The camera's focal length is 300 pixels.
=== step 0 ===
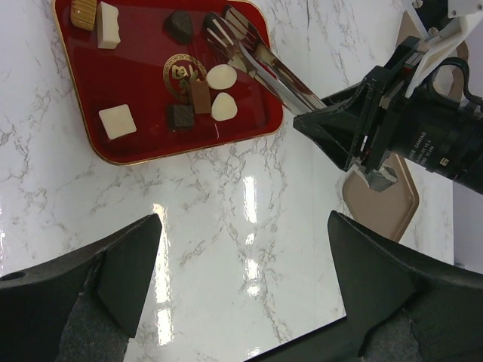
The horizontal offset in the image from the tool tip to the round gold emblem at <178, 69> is 0.073 metres to the left.
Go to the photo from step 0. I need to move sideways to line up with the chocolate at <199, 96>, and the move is 0.049 metres to the left.
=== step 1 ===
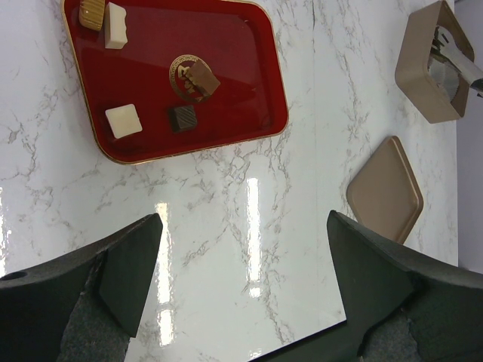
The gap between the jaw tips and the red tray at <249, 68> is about 0.288 metres.
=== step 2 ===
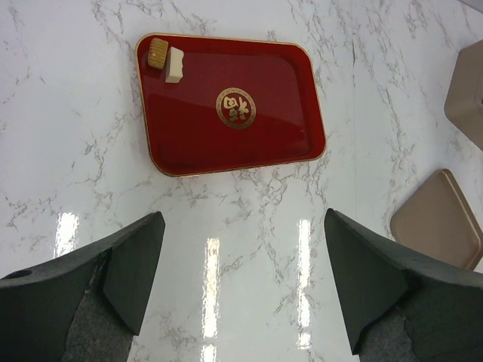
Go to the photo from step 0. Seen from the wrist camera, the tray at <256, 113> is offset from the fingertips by 0.017 metres to the right.
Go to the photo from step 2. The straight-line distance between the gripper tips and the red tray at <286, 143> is 0.276 metres.
